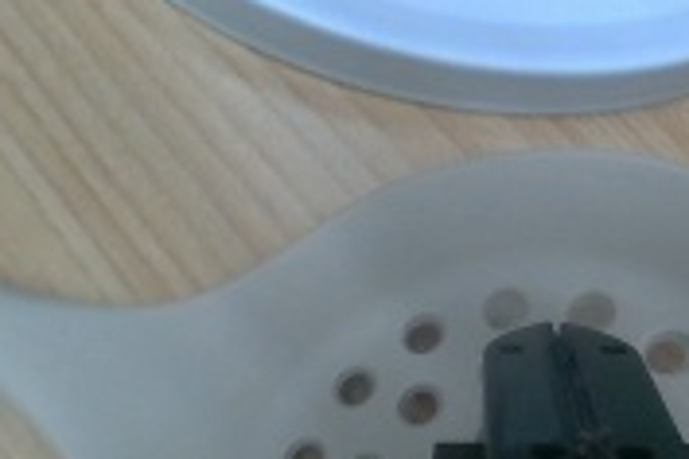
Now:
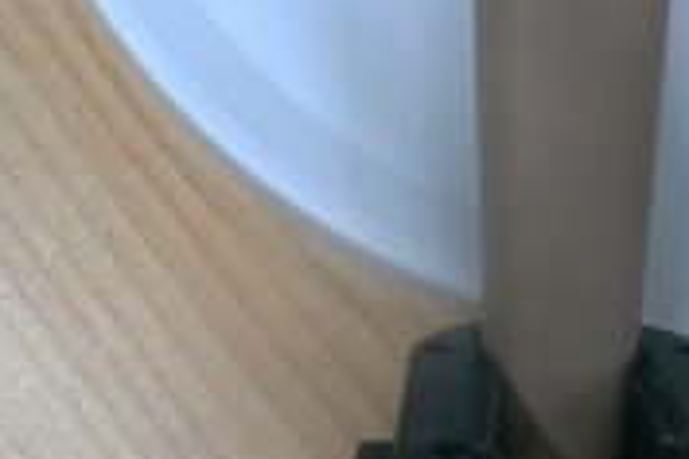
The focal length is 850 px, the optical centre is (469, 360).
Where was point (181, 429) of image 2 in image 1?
[68, 137]
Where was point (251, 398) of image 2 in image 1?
[132, 118]
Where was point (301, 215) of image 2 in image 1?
out of view
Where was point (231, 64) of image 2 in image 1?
out of view
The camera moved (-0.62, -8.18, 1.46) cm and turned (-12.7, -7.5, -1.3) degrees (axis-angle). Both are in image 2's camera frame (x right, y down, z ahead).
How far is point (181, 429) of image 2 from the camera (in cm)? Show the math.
Same point in image 1: (68, 137)
Lens distortion: small
Corrected for the turn = (68, 137) rotated by (12.7, 7.5, 1.3) degrees = (176, -71)
Parallax in y = -71 - 429 = -500 px
Pixels from centre = -71 - 360 = -431 px
Depth = (focal length × move down - pixels from centre × move ahead) / parallax = (850 × (-8.18) - (-431) × 1.46) / (-500) = (-6953 - (-629.26)) / (-500) = -6323.74 / (-500) = 12.6 cm
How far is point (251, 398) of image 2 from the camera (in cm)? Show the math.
Same point in image 1: (132, 118)
Lens distortion: small
Corrected for the turn = (132, 118) rotated by (12.7, 7.5, 1.3) degrees = (239, -94)
Parallax in y = -94 - 398 = -492 px
Pixels from centre = -94 - 360 = -454 px
Depth = (focal length × move down - pixels from centre × move ahead) / parallax = (850 × (-8.18) - (-454) × 1.46) / (-492) = (-6953 - (-662.84)) / (-492) = -6290.16 / (-492) = 12.8 cm
